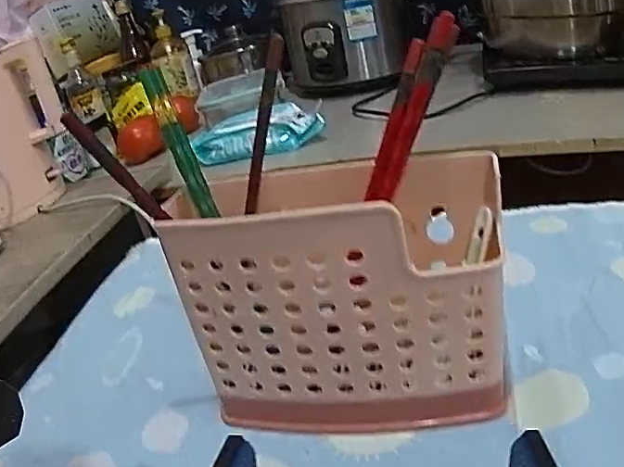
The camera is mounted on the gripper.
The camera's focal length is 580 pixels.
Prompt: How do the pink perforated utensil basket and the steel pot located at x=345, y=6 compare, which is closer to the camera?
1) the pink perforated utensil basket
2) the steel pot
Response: 1

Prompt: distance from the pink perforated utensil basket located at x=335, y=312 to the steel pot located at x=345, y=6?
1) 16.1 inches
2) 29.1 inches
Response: 2

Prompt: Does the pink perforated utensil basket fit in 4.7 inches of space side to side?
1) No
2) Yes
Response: 1

